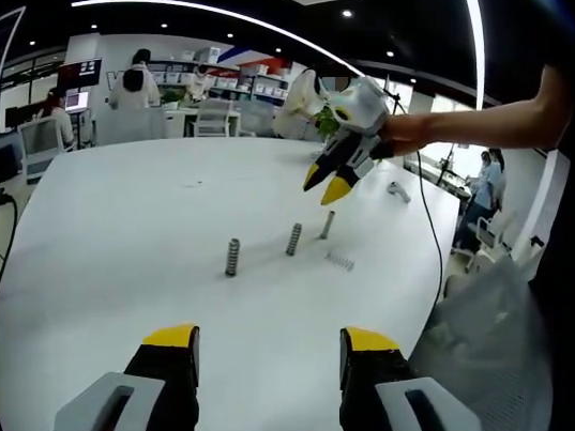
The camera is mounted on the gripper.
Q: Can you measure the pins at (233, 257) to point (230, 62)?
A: 622 cm.
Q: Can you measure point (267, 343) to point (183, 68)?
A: 603 cm.
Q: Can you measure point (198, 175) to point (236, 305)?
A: 46 cm.
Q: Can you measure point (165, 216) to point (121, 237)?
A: 10 cm.
